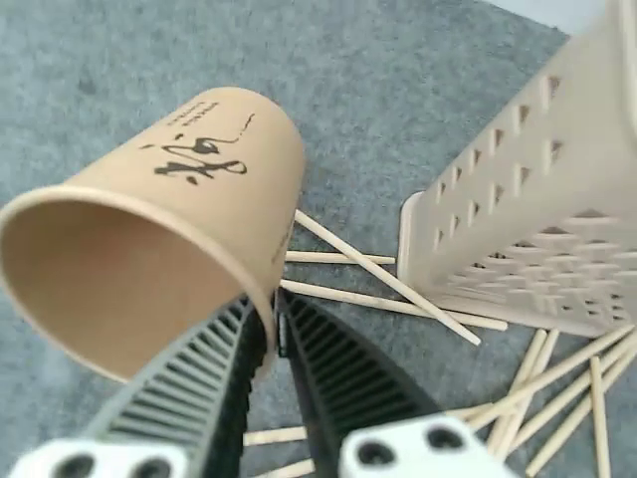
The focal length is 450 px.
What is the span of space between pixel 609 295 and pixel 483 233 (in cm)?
7.7

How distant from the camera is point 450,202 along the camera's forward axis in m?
0.226

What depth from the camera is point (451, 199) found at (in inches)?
8.86

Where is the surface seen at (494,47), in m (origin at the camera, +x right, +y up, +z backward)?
(0.142, 0.154, -0.360)

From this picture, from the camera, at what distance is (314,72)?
30.6 cm

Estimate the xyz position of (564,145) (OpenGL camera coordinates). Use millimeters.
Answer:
(81, 31, -148)

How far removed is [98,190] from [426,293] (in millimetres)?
191

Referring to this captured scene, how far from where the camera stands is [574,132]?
0.473 ft

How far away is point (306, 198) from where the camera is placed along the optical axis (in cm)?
26.9

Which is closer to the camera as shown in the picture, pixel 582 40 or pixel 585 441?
pixel 582 40

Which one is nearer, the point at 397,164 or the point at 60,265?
the point at 60,265

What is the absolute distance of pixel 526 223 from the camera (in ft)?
0.543

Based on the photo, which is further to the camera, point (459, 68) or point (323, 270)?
point (459, 68)

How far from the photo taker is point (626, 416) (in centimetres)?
25.7

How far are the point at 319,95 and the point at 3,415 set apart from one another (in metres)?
0.247

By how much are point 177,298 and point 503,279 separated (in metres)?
0.147

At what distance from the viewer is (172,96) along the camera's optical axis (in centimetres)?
27.5
